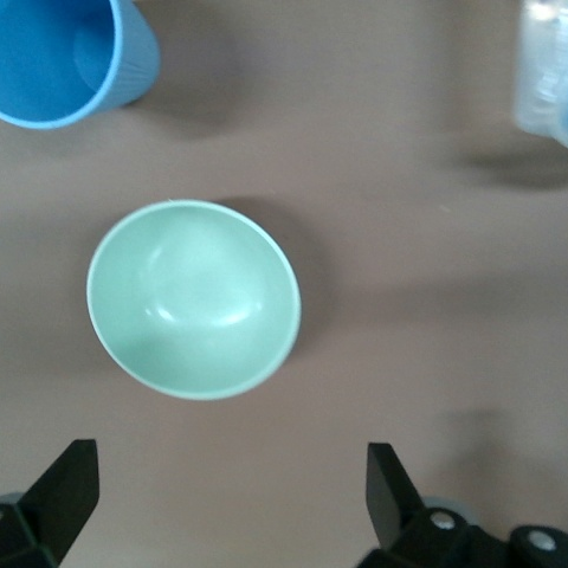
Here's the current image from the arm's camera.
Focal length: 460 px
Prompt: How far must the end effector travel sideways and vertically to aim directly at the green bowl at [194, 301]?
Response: 4.2cm to the left, 2.7cm up

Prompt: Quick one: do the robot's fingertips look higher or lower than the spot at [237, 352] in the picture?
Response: Lower

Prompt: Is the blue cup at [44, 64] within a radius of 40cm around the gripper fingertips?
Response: Yes

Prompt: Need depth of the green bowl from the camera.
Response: 34.4cm

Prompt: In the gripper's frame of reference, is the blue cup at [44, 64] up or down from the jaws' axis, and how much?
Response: 17.3cm up

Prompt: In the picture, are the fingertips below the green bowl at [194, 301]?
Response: Yes

